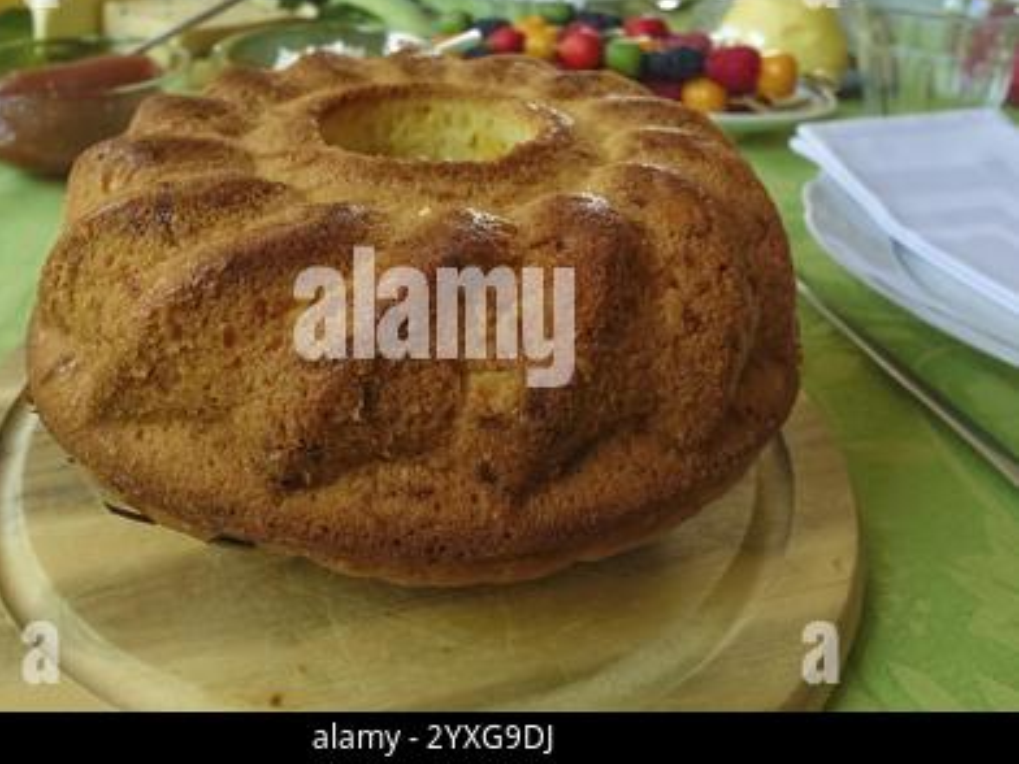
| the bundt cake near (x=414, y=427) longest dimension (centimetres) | 26.0 |
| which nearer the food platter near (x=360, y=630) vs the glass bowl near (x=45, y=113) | food platter |
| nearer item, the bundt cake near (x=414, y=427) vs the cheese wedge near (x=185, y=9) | bundt cake |
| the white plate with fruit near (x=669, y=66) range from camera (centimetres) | 98.1 |
